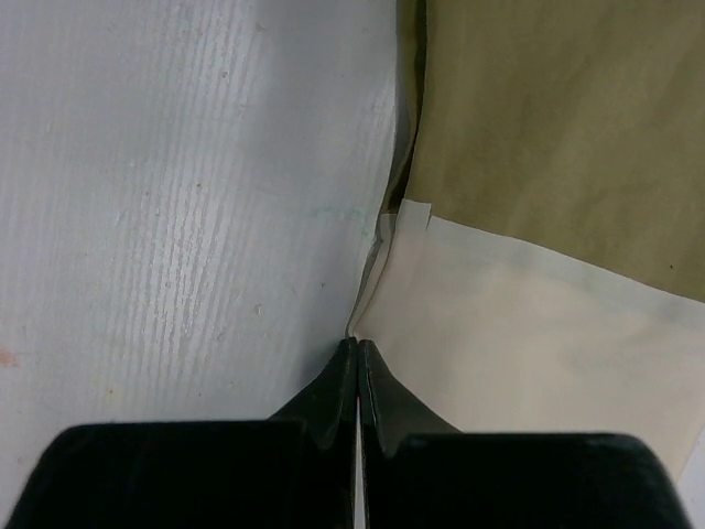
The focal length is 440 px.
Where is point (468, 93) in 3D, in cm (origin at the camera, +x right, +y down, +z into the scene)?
(3.6, -5.9, 14.3)

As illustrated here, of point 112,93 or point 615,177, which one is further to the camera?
point 615,177

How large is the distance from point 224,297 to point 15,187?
7.1cm

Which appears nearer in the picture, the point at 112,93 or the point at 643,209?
the point at 112,93

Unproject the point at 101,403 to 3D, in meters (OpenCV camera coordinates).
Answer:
(-0.087, 0.044, 0.143)

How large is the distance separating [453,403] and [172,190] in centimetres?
12.2

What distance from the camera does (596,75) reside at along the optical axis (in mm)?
148

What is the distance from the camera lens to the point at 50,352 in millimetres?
139

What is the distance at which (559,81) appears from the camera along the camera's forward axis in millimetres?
147

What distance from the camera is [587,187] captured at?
15.3 centimetres

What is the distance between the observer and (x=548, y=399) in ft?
0.539

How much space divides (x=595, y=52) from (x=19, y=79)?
0.184m

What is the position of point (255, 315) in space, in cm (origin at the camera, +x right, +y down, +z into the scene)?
(-3.6, 1.5, 14.6)

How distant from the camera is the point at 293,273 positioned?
146 mm

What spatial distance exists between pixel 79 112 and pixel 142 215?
0.035 meters

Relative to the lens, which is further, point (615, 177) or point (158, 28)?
point (615, 177)

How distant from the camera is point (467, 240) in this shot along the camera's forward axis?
0.152m

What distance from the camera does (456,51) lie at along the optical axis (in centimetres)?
14.1

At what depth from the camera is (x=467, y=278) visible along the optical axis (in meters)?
0.153

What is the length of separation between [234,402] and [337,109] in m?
0.105

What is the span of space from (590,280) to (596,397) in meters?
0.047
